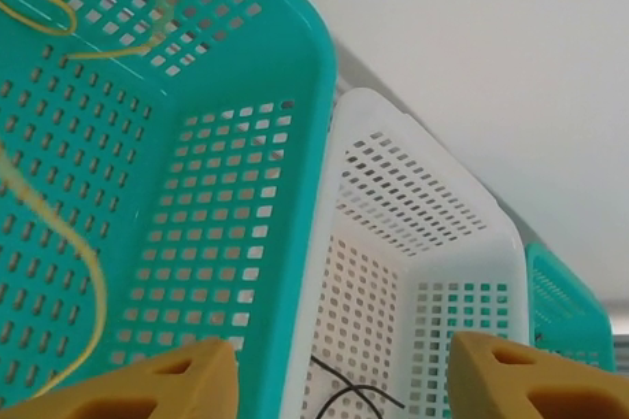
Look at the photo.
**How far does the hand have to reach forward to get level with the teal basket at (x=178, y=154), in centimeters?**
21.1 cm

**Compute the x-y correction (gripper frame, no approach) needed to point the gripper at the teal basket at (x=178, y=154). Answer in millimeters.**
left 92 mm, down 59 mm

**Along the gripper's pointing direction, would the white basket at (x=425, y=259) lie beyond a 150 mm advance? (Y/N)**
Y

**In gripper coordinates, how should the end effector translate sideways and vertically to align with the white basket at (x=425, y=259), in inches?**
right 3.2 in, down 8.6 in

